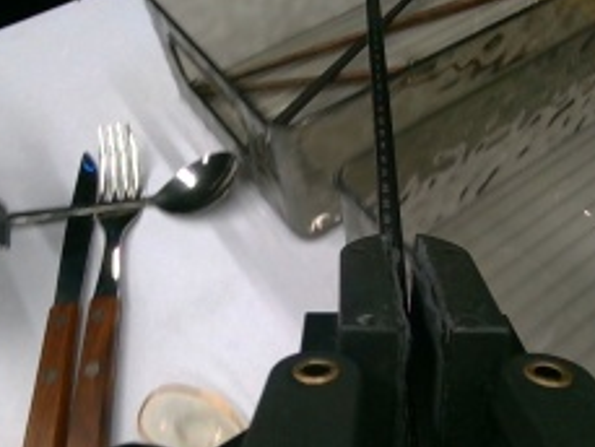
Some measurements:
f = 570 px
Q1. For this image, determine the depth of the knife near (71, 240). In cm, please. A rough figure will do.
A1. Maybe 30cm.

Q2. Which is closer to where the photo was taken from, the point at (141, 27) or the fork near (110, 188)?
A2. It looks like the fork near (110, 188) is nearer.

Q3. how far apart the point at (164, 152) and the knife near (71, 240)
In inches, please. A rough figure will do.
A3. Best guess: 3in.

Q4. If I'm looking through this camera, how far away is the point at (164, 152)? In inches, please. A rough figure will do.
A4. The depth is 13in.

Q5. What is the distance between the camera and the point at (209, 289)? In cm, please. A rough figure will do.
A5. Roughly 27cm.

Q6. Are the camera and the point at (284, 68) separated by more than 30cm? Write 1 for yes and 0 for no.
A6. 1

